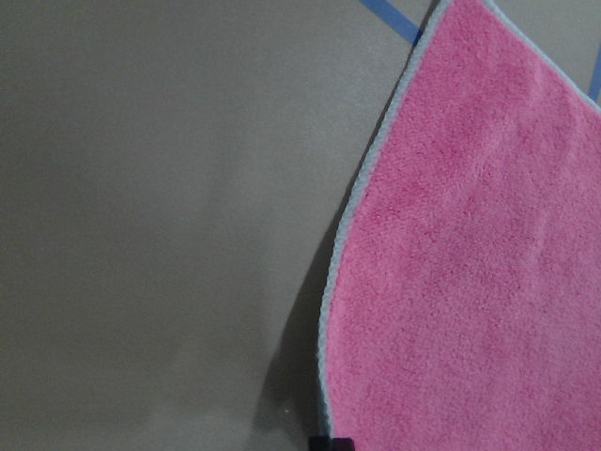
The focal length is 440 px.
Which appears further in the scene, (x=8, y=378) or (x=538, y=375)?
(x=538, y=375)

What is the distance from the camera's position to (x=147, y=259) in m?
0.158

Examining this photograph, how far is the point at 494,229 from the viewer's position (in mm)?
227

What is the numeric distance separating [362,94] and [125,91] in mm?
101

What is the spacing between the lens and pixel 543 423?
240 millimetres

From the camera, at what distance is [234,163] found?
0.172 meters

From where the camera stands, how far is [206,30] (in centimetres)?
16.9

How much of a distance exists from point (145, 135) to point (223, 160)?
0.098 feet

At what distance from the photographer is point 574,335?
252mm

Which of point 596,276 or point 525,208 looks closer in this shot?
point 525,208

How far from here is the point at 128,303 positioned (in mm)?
154

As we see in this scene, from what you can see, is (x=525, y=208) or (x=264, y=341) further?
(x=525, y=208)

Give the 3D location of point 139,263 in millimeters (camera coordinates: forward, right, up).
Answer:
(156, -58, -13)

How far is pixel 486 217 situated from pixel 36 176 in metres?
0.201

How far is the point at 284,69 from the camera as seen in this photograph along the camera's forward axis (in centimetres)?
18.3

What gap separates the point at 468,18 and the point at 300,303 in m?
0.169

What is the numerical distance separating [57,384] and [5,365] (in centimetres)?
1.7

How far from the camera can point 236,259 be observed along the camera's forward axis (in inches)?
6.75

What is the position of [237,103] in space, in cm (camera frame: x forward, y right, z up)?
(17.3, -2.5, 4.9)

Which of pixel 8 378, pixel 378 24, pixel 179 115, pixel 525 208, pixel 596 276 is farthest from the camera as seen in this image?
pixel 596 276

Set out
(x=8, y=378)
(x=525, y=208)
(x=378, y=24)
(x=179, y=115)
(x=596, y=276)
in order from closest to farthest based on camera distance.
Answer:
(x=8, y=378) → (x=179, y=115) → (x=378, y=24) → (x=525, y=208) → (x=596, y=276)

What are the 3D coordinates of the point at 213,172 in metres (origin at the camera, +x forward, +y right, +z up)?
(0.169, -0.034, 0.021)

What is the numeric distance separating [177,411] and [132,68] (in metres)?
0.126
